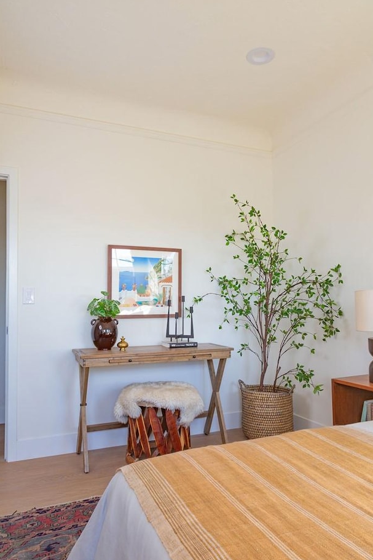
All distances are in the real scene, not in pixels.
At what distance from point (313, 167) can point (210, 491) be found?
2.93 metres

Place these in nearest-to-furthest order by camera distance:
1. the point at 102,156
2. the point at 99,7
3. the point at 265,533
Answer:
the point at 265,533
the point at 99,7
the point at 102,156

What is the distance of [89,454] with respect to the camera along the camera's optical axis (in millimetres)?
3051

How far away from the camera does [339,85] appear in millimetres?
3066

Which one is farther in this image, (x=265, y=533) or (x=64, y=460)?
(x=64, y=460)

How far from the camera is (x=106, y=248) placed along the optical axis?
10.7 ft

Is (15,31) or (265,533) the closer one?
(265,533)

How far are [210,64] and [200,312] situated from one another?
194cm

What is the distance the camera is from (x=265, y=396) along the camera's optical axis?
124 inches

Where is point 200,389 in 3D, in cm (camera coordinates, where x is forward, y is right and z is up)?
(354, 12, -96)

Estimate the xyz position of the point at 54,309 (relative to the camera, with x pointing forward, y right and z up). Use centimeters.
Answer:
(309, -101, -22)

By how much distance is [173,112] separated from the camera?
11.5 ft

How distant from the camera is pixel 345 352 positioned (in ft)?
9.95

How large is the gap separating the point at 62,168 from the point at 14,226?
1.92 feet

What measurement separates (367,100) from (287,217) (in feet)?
3.78

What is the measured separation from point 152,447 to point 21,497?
3.08 feet

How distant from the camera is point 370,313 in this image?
92.7 inches

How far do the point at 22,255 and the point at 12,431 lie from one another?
128 centimetres

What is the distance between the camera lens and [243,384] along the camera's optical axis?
345cm

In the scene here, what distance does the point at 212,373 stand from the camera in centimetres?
335

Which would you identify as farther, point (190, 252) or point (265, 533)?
point (190, 252)

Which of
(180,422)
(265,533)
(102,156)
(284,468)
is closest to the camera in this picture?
(265,533)

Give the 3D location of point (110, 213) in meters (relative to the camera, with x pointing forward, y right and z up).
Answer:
(3.30, -0.62, 0.54)
